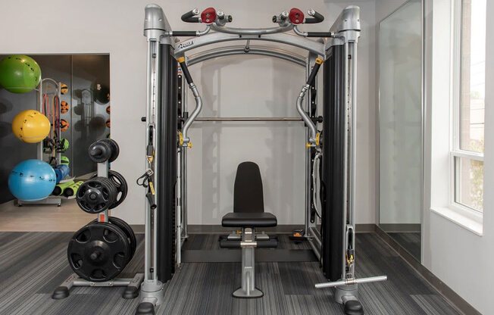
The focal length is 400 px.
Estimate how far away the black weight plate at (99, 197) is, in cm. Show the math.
Edges: (75, 195), (117, 195)
Real size ~ 27.8 cm
Size in the image = 117 - 75 = 42 px
Distance = focal length * real size / size in the image = 400 * 27.8 / 42 = 264.8 cm
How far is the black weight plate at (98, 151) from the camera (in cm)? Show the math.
Edges: (87, 151), (111, 151)
Real size ~ 16.2 cm
Size in the image = 111 - 87 = 24 px
Distance = focal length * real size / size in the image = 400 * 16.2 / 24 = 270.0 cm
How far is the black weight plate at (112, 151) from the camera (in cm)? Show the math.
Edges: (106, 137), (113, 161)
Real size ~ 17.5 cm
Size in the image = sqrt((113 - 106)**2 + (161 - 137)**2) = 25 px
Distance = focal length * real size / size in the image = 400 * 17.5 / 25 = 280.0 cm
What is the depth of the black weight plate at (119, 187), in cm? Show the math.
Edges: (110, 169), (111, 209)
Real size ~ 29.1 cm
Size in the image = sqrt((111 - 110)**2 + (209 - 169)**2) = 40 px
Distance = focal length * real size / size in the image = 400 * 29.1 / 40 = 291.0 cm
